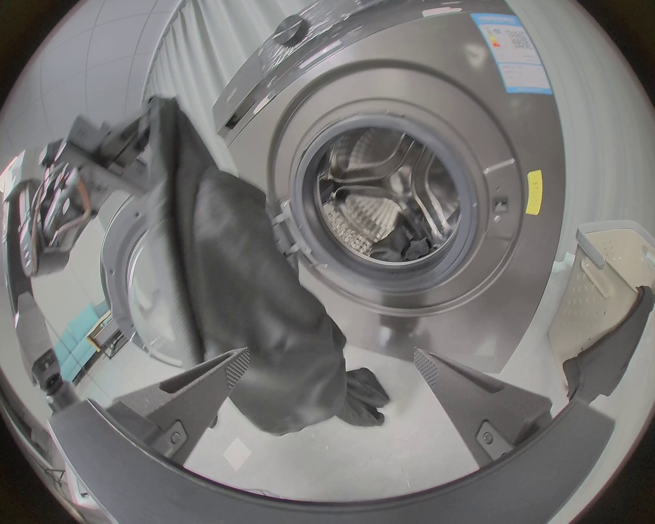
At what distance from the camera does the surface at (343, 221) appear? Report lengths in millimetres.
649mm
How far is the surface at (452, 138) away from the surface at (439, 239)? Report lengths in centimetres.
40.8cm
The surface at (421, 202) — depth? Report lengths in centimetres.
46.9cm
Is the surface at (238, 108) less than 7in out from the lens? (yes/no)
no
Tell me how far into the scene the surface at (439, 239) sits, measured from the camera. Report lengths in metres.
0.505m
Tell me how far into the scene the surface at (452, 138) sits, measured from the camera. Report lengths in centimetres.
16.1cm
